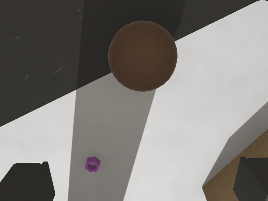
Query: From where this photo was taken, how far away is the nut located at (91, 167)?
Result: 25.5 cm
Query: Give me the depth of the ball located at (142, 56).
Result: 14.6 cm
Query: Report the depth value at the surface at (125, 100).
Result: 22.1 cm
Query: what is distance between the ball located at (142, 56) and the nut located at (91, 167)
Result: 16.6 cm
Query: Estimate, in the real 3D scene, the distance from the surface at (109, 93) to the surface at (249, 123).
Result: 15.7 cm
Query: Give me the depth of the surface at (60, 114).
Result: 22.9 cm
